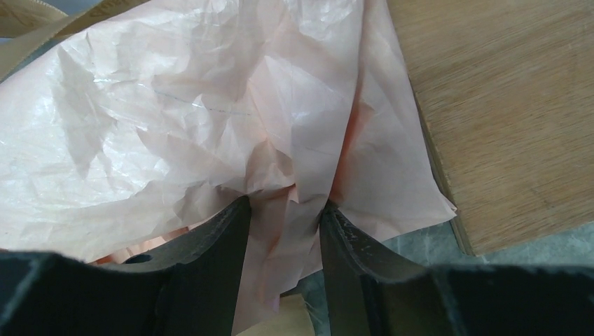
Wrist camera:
* **the paper at x=210, y=106 z distance from camera:** 14.6 cm
* **estimated depth of the spot at pixel x=97, y=161:** 14.6 cm
* **depth excess of the spot at pixel x=409, y=210 over the spot at pixel x=335, y=251:** 6.0 cm
